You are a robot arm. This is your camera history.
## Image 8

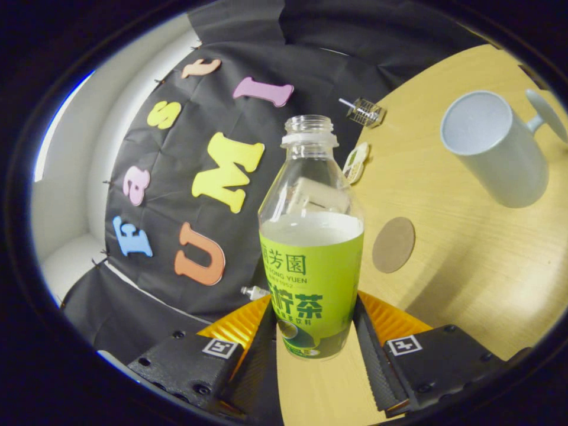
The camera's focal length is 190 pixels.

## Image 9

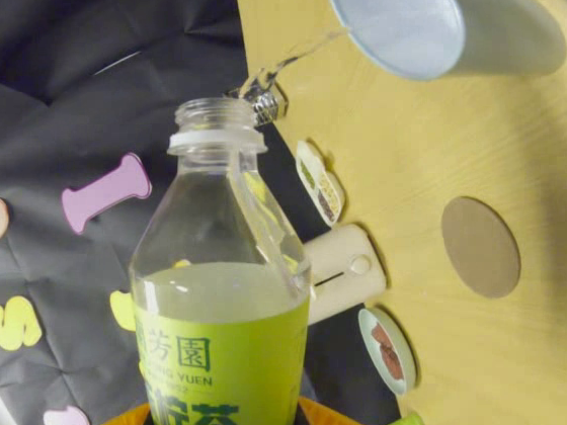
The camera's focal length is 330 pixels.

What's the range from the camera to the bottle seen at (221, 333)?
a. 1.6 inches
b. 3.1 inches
b
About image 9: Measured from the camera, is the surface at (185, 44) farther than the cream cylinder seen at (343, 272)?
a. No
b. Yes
b
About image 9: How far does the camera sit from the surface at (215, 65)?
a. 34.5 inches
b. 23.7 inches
a
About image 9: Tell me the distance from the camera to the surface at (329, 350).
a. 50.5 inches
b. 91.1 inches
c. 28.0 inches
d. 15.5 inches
c
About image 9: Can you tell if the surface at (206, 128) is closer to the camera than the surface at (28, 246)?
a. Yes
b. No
a
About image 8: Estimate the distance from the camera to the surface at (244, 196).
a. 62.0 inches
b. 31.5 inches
b
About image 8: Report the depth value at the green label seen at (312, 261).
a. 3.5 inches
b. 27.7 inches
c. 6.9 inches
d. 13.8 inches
a
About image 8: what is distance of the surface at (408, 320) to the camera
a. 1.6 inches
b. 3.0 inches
b
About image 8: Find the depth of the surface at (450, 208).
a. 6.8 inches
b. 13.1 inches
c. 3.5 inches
a
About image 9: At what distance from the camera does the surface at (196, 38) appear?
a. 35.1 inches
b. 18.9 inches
a
